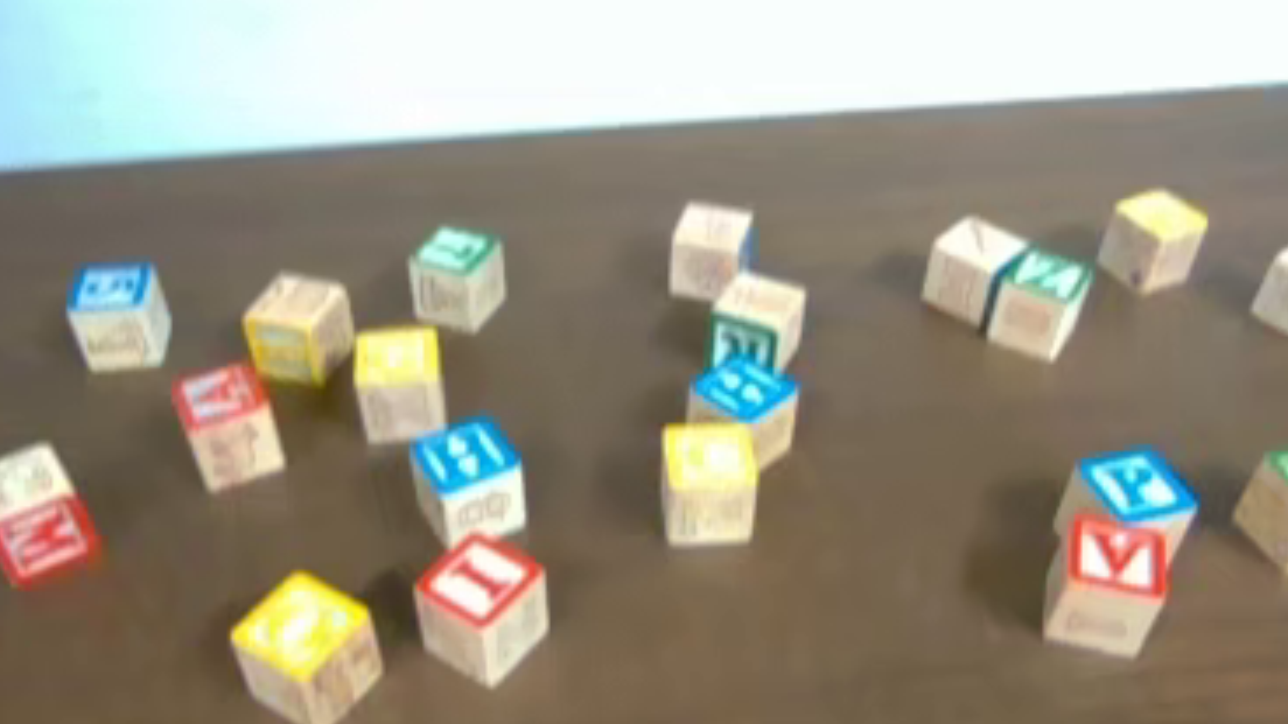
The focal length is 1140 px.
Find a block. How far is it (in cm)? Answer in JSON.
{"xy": [481, 592], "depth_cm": 34.8}
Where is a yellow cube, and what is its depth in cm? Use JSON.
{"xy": [302, 313], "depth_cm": 44.3}
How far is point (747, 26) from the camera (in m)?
0.610
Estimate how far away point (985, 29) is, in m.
0.634
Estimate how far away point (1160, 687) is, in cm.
36.4
